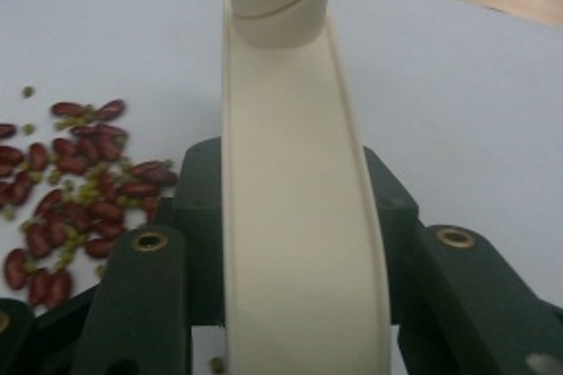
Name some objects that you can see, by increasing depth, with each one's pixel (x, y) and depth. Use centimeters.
1. red kidney bean: [60, 287], 15.1 cm
2. red kidney bean: [38, 283], 15.1 cm
3. red kidney bean: [16, 277], 15.3 cm
4. red kidney bean: [131, 188], 17.5 cm
5. red kidney bean: [38, 156], 18.7 cm
6. red kidney bean: [109, 111], 20.6 cm
7. red kidney bean: [60, 109], 20.6 cm

